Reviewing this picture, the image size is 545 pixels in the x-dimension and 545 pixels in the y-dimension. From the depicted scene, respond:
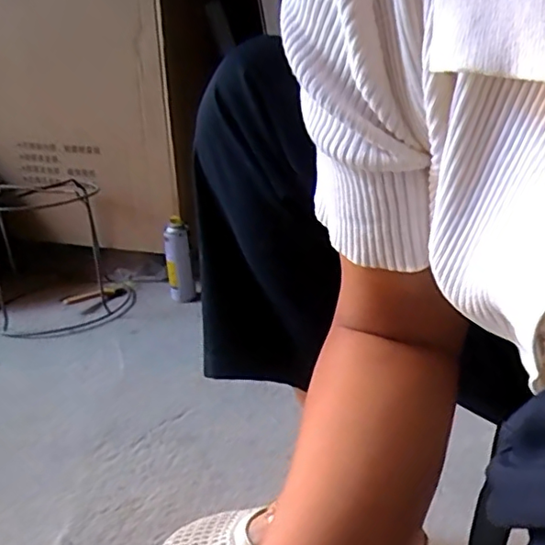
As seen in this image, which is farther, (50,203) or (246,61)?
(50,203)

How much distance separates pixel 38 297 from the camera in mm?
1198

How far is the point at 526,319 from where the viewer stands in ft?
0.698

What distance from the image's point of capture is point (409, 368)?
0.331 m

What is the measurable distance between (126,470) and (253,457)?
0.523 ft

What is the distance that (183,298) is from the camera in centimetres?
117.5

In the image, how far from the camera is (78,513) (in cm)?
65.7

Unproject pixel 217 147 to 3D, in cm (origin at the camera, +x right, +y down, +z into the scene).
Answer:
(-4.1, -9.5, 44.0)

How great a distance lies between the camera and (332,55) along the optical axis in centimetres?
24.1

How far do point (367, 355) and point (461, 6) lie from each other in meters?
0.198

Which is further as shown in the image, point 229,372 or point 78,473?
point 78,473

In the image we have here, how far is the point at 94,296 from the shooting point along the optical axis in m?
1.179

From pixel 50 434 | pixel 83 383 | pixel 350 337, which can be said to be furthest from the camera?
pixel 83 383

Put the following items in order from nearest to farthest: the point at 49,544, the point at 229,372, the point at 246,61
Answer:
the point at 246,61 → the point at 229,372 → the point at 49,544

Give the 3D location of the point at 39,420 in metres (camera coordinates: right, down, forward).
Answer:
(-0.325, 0.207, 0.815)

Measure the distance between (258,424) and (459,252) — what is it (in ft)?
1.977

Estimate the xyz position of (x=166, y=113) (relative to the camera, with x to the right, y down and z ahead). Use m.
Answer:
(-0.199, -0.299, 1.096)

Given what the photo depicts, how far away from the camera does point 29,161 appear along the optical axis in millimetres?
1226

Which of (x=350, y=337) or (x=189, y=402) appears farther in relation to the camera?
(x=189, y=402)

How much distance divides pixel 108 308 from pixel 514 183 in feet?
3.412

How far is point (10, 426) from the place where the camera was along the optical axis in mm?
798

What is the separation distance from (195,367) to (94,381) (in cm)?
16.1

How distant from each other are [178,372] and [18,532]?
35.6 cm
